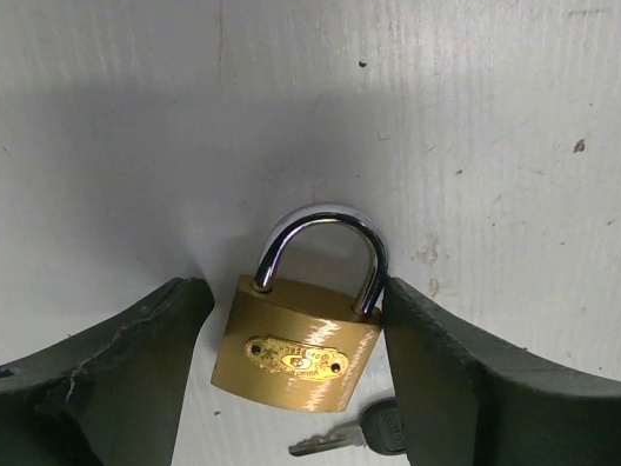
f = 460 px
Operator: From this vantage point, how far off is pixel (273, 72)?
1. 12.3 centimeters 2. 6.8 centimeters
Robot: 1
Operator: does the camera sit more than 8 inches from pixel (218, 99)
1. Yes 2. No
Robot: 2
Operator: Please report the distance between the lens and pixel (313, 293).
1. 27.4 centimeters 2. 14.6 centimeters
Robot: 2
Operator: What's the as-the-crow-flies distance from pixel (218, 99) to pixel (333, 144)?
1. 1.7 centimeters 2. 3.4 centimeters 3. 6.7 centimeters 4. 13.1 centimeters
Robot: 2
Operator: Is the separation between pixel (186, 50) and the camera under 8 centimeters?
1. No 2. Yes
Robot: 1
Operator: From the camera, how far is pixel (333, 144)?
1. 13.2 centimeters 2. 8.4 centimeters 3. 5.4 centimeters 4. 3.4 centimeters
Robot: 1
